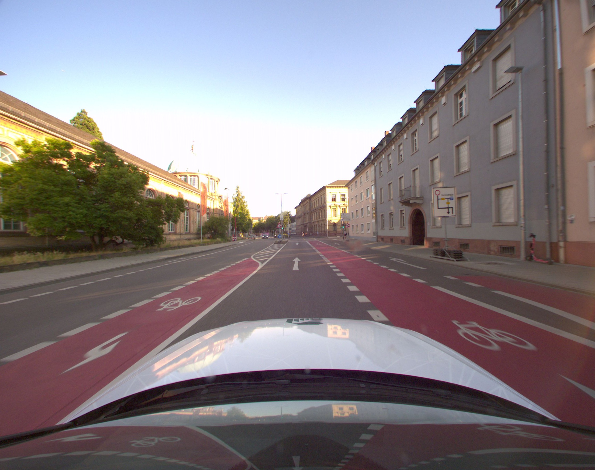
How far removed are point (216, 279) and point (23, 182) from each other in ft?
47.6

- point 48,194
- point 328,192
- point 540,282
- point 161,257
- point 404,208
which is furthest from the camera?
point 328,192

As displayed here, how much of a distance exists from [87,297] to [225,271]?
402 centimetres

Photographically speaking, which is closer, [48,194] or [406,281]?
[406,281]

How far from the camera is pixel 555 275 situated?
693cm

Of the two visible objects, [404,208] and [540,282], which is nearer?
[540,282]

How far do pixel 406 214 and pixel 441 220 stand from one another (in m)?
5.67

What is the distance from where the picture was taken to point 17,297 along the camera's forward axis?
6.18 metres

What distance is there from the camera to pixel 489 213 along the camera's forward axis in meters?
12.3

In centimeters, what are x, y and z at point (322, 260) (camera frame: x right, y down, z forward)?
(111, 140, 1197)

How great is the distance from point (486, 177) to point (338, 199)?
200ft

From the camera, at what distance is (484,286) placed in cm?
607

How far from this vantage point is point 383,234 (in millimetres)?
28530

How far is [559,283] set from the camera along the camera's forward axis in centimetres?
609

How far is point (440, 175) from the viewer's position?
16.5m

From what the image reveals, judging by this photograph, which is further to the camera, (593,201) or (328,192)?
(328,192)

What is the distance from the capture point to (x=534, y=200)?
9.95 meters

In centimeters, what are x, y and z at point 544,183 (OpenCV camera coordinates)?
(1033, -210, 949)

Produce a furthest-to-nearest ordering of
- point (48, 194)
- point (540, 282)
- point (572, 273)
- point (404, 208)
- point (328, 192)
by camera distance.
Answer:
point (328, 192), point (404, 208), point (48, 194), point (572, 273), point (540, 282)

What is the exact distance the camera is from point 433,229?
58.3ft

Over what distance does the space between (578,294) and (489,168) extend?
371 inches

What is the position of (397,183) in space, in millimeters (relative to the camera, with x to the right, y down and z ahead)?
(10374, -5338, 24148)

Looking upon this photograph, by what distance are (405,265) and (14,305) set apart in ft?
41.4
